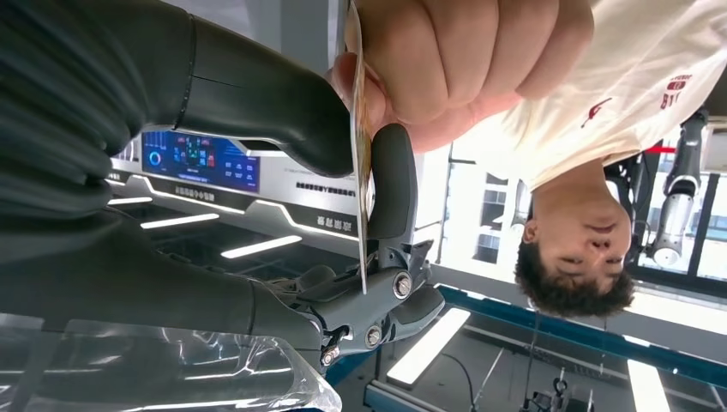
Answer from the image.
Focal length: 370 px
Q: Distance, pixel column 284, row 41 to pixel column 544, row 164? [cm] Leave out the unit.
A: 80.7
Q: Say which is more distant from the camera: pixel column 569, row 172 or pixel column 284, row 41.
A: pixel column 284, row 41
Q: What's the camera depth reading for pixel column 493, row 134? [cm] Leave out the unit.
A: 65.3
